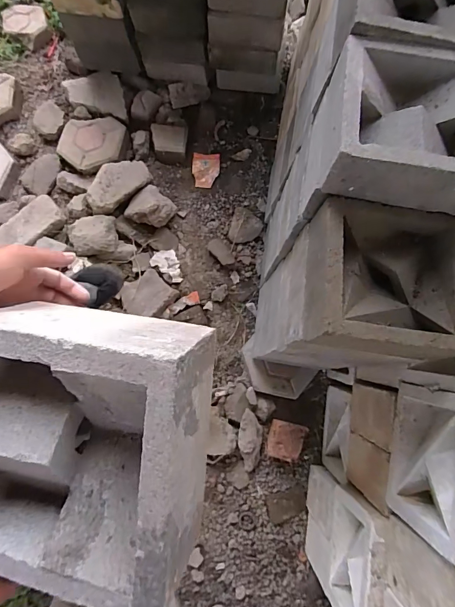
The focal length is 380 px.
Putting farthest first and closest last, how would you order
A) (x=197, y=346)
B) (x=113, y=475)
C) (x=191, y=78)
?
(x=191, y=78) > (x=113, y=475) > (x=197, y=346)

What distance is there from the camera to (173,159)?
117.0 centimetres

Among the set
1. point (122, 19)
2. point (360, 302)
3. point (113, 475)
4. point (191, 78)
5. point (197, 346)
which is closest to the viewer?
point (197, 346)

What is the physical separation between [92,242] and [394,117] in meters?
0.867

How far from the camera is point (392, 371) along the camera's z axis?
73.0 cm

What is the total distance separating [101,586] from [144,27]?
1167 mm

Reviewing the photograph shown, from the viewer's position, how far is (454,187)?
47.5 cm

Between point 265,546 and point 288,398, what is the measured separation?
1.192ft

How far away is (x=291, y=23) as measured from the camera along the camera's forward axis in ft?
4.142

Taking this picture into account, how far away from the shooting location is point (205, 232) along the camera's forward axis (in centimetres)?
114.5

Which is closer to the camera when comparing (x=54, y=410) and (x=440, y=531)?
(x=54, y=410)

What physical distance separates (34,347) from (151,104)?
1.115 m

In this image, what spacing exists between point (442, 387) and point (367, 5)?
552 mm

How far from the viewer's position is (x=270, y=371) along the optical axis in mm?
1082

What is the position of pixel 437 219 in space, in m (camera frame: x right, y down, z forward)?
(0.306, -0.127, 0.546)

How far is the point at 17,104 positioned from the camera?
115.6 centimetres

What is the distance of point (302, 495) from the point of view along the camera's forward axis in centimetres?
106.3

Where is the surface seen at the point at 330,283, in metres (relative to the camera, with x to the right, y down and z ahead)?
(0.137, -0.030, 0.510)

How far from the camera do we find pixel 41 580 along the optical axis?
0.320 metres

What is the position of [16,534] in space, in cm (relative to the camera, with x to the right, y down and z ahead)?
(-17.7, 19.0, 34.3)

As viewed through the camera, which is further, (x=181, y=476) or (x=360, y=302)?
(x=360, y=302)

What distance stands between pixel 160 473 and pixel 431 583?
491 millimetres

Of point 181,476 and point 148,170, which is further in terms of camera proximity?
point 148,170
